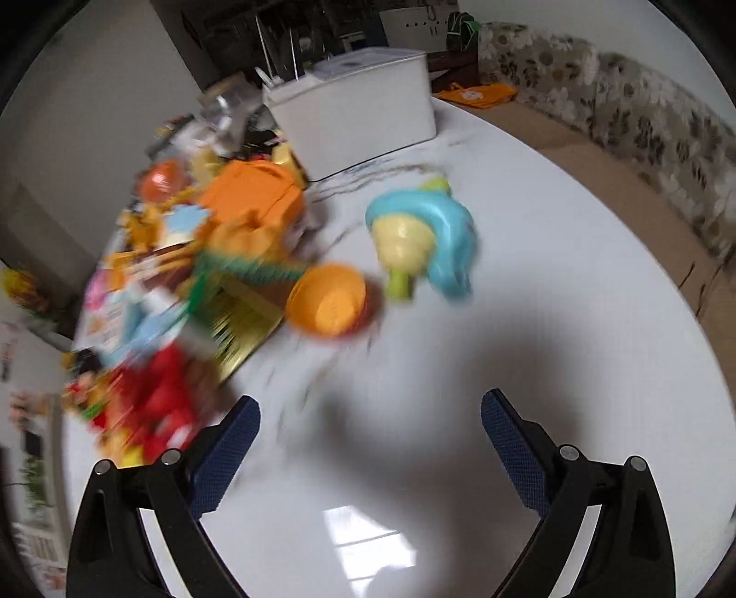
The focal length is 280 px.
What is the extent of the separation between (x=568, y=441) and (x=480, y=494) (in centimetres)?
5.5

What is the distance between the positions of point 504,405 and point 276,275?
0.474 ft

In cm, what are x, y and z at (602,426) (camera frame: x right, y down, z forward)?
(12.9, 6.0, 11.1)

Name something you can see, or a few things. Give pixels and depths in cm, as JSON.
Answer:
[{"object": "blue-yellow toy", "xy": [423, 239], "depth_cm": 15.1}, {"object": "white box", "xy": [359, 111], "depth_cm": 21.8}, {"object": "orange bowl", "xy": [329, 299], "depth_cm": 16.3}]

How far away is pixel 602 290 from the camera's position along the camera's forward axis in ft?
0.48

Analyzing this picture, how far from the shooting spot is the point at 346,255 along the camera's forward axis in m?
0.21

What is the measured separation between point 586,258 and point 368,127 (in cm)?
23.1

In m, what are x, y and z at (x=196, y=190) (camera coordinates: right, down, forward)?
(-0.204, -0.150, 0.260)

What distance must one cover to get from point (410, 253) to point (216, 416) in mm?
169

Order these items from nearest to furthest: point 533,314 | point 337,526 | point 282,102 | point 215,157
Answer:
point 337,526 → point 533,314 → point 282,102 → point 215,157

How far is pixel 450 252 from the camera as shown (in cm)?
14.5

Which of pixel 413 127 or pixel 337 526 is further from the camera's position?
pixel 413 127

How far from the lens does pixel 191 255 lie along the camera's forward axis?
0.570ft

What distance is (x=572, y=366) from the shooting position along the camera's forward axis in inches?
5.22

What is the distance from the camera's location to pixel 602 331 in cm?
13.4

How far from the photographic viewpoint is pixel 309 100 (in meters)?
0.19

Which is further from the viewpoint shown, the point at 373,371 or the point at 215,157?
the point at 215,157

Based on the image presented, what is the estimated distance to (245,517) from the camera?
0.14 m
